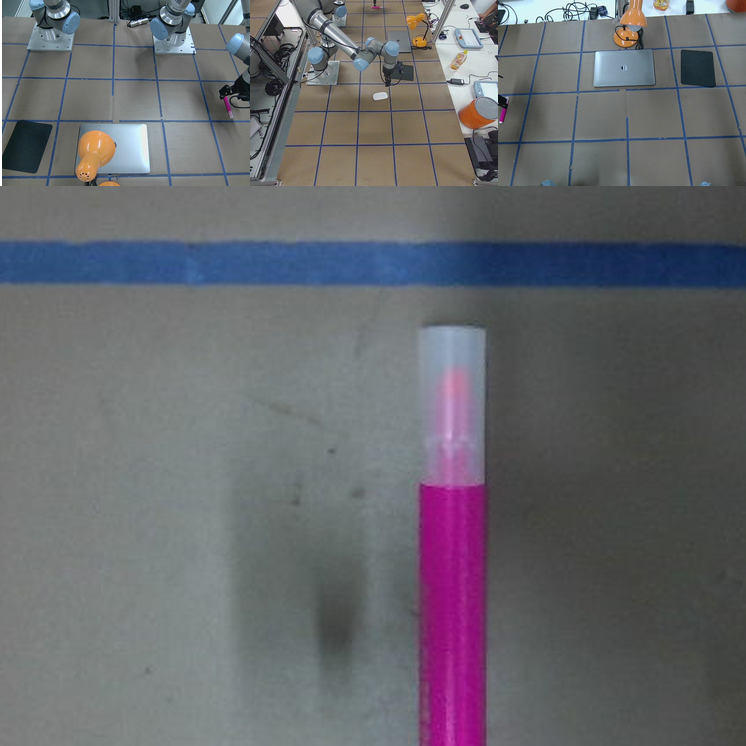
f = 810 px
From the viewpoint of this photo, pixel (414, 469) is 190 mm away.
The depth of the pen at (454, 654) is 176 mm.
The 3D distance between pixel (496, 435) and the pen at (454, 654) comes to 51 mm.
